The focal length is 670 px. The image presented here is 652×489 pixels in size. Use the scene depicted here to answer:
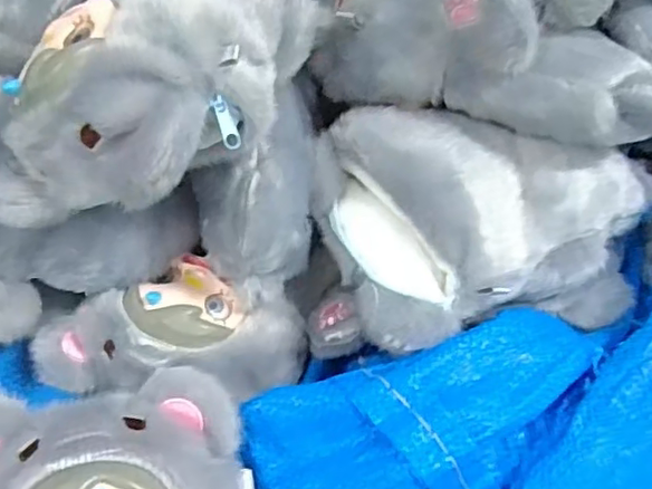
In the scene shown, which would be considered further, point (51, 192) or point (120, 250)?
point (120, 250)

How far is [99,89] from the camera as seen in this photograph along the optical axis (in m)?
0.240

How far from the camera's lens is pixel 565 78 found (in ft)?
1.026

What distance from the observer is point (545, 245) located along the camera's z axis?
0.335 metres

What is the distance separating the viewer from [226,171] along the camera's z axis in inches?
11.52

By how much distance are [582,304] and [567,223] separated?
0.051 meters

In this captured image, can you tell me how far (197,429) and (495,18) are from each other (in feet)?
0.722

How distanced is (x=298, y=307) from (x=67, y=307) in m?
0.124

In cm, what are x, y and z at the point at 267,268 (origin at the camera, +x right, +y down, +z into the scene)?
(-2.8, 1.1, 32.1)

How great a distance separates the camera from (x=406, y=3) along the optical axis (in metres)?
0.331

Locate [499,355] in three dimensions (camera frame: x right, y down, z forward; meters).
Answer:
(0.079, 0.051, 0.314)

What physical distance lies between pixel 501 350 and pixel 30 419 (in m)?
0.207

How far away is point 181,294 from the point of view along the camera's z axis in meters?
0.331

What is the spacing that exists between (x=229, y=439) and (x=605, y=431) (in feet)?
0.551

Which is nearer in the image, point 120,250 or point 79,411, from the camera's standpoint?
point 79,411

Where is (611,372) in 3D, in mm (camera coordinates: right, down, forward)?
(131, 59, 322)

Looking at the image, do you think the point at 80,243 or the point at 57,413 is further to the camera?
the point at 80,243

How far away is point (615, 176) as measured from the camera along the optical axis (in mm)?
364

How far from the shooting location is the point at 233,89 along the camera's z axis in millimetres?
256

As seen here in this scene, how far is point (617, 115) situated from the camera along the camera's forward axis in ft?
1.047

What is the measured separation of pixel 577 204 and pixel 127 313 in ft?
0.757
